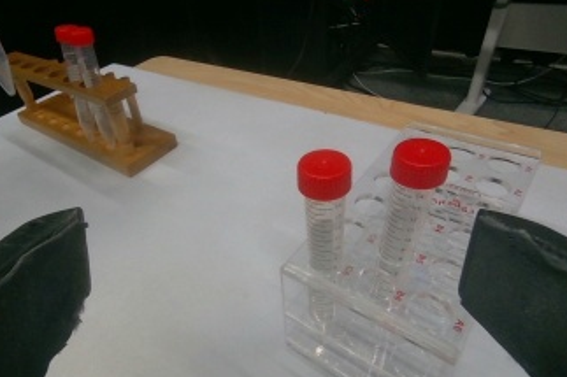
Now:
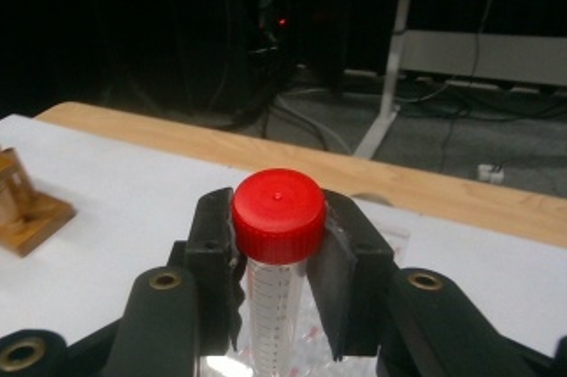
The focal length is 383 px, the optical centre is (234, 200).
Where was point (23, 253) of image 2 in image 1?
[131, 173]
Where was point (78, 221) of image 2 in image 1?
[179, 151]
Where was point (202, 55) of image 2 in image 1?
[282, 27]
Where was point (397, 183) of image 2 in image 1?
[506, 137]
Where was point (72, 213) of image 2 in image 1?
[175, 143]
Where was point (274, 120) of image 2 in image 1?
hidden
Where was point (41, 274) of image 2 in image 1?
[148, 191]
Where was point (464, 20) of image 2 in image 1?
out of view
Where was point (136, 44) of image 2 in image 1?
[217, 15]
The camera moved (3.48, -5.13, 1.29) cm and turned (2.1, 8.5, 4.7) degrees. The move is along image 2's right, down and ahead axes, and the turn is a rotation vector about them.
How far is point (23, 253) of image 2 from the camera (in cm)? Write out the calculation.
Match in image 1: (131, 173)
Lens distortion: small
With the camera's turn undone = (131, 173) rotated by (-2.1, -8.5, -4.7) degrees = (66, 197)
Disparity in y = 197 - 253 = -56 px
Pixels from centre = 197 - 200 = -3 px
Depth = (focal length * move down - pixels from centre * move ahead) / disparity = (383 * (-5.13) - (-3) * 1.29) / (-56) = (-1964.79 - (-3.87)) / (-56) = -1960.92 / (-56) = 35.0 cm
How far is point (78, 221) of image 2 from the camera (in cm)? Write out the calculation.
Match in image 1: (179, 151)
Lens distortion: small
With the camera's turn undone = (179, 151) rotated by (-2.1, -8.5, -4.7) degrees = (116, 171)
Disparity in y = 171 - 221 = -50 px
Pixels from centre = 171 - 200 = -29 px
Depth = (focal length * move down - pixels from centre * move ahead) / disparity = (383 * (-5.13) - (-29) * 1.29) / (-50) = (-1964.79 - (-37.41)) / (-50) = -1927.38 / (-50) = 38.5 cm
